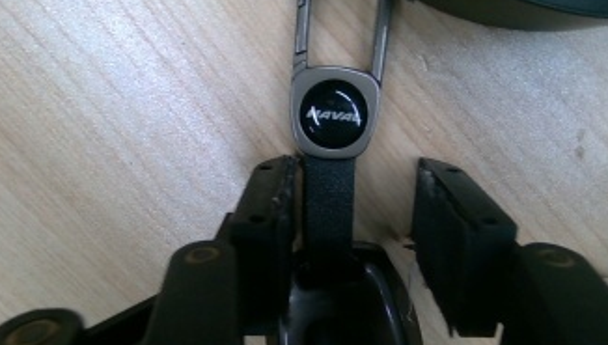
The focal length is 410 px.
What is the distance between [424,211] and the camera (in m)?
0.085

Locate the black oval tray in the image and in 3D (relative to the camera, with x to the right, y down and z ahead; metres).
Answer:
(487, 4), at (0.034, -0.031, 0.074)

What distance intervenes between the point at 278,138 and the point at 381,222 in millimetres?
35

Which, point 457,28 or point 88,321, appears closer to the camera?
point 457,28

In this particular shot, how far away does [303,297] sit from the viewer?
84mm

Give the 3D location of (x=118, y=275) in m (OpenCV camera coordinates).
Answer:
(-0.052, 0.029, 0.115)

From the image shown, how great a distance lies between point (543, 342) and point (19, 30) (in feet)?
0.409

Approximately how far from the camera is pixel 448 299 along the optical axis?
0.075 meters

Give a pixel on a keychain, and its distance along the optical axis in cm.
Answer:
[338,116], 8.1 cm

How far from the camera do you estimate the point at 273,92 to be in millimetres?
100

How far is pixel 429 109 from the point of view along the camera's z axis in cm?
9.9

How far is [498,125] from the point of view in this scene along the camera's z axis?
0.100 meters

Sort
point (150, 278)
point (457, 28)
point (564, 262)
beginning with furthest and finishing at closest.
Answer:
point (150, 278)
point (457, 28)
point (564, 262)

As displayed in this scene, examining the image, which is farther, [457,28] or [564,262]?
[457,28]

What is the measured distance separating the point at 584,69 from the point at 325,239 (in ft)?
0.247

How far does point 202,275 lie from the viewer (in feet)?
0.205

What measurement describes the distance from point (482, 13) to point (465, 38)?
12 millimetres

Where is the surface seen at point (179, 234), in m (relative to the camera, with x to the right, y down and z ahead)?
(-0.033, 0.017, 0.111)

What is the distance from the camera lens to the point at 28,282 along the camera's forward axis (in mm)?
117
